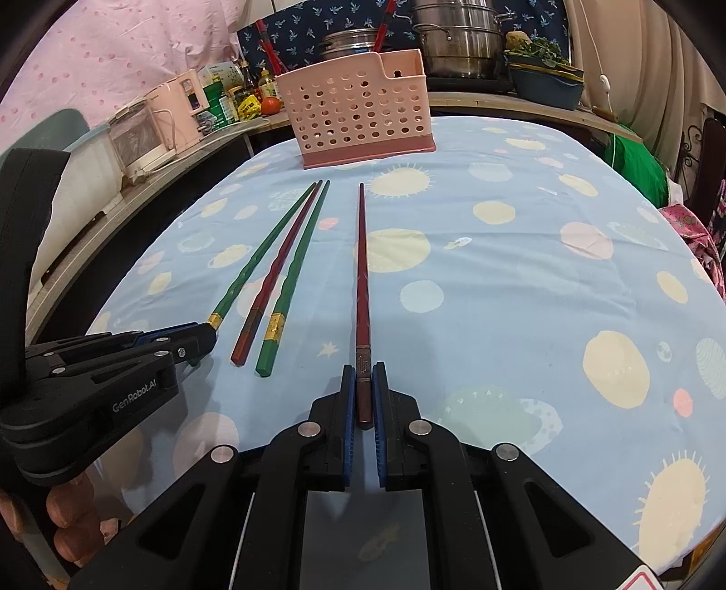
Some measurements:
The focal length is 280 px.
- Report the depth value at the pink kettle at 181,105. In cm, please. Leave out the unit.
= 52.2
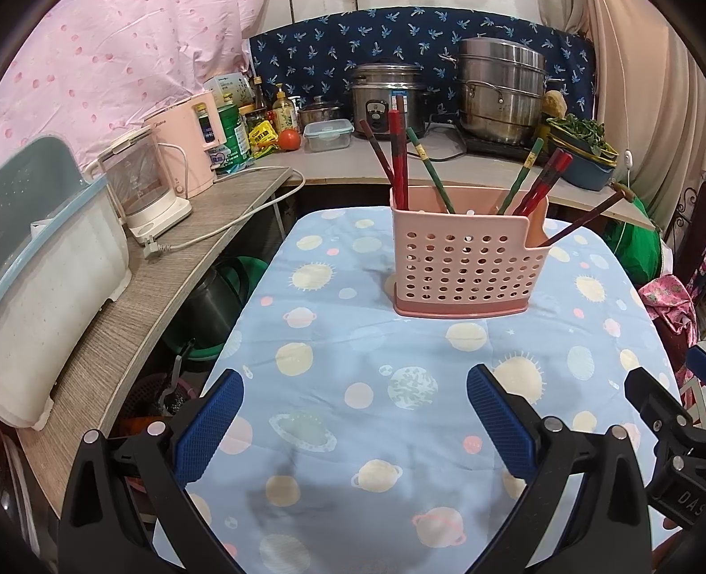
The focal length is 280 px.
- Report the depth value at the counter at 334,169. In cm, please. Leave out the unit.
= 63.0
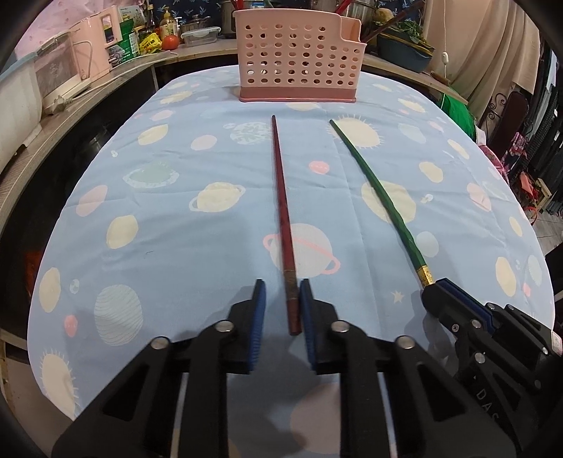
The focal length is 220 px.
- Report the depth value at the red chopstick at 282,211. In cm, please. Leave out the unit.
= 16.0
